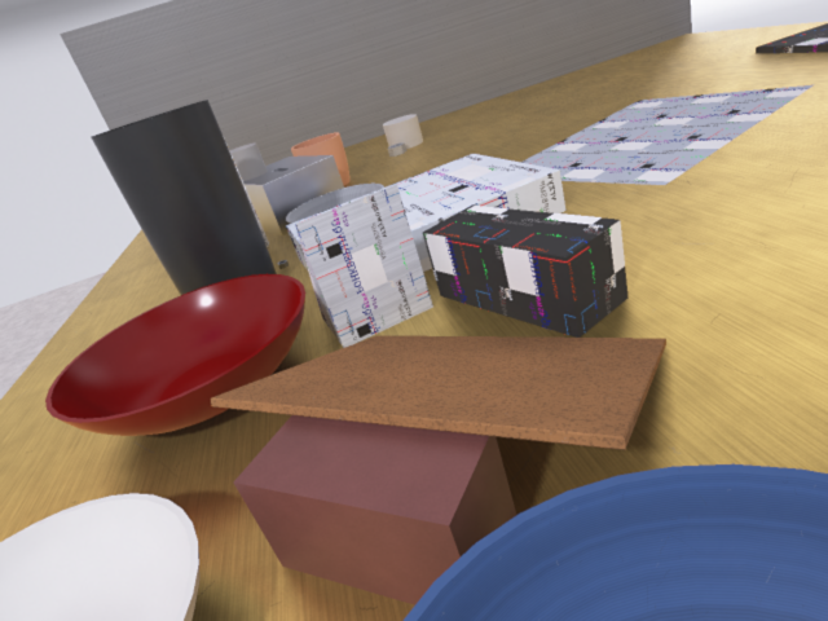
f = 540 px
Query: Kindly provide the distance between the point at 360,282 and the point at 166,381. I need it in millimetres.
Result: 161 millimeters
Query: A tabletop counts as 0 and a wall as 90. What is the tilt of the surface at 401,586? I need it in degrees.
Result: 90°
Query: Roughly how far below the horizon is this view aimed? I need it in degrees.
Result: 27°
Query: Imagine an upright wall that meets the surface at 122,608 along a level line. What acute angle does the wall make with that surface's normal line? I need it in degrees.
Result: 0°
